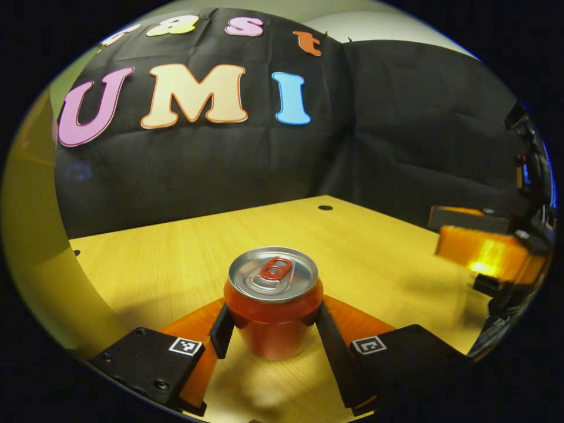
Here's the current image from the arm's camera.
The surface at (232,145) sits 0.577 metres from the camera.
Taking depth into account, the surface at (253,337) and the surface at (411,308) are 0.258 metres apart.
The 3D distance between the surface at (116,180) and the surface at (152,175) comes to 0.125 metres.
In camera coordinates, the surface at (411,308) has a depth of 0.205 metres.
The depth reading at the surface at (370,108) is 0.696 metres.
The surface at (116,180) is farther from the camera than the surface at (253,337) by 0.290 metres.
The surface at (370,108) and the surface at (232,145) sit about 0.671 metres from each other.
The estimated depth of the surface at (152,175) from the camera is 0.457 metres.
